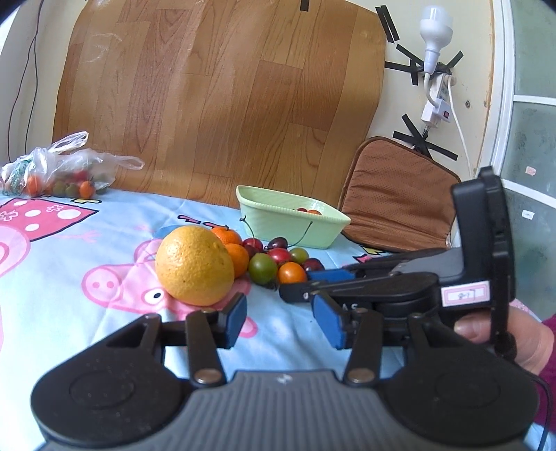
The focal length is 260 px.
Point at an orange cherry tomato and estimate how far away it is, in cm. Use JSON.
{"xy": [292, 272], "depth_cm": 24.6}
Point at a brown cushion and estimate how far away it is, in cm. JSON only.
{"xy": [396, 205], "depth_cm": 59.8}
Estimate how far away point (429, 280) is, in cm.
13.3
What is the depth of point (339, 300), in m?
0.16
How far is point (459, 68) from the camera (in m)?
0.50
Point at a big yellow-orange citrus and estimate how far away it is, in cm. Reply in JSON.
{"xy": [194, 264], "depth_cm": 17.5}
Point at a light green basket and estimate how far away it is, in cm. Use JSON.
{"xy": [290, 216], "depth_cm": 35.2}
